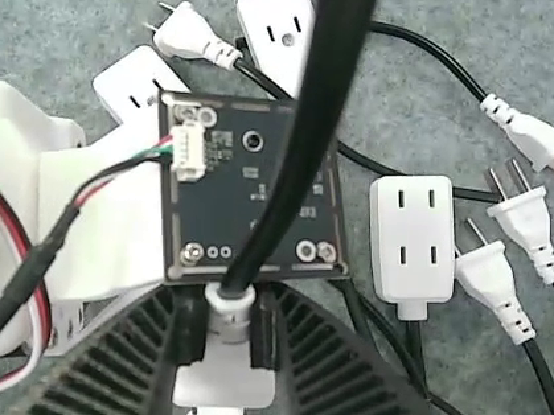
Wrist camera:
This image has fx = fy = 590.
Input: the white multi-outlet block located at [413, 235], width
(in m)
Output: Approximately 0.031 m
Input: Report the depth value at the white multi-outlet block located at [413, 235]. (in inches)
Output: Approximately 9.1 in
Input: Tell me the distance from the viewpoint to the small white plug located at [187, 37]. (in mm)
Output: Approximately 255 mm
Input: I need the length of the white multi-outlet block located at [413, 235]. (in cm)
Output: Approximately 5.7 cm
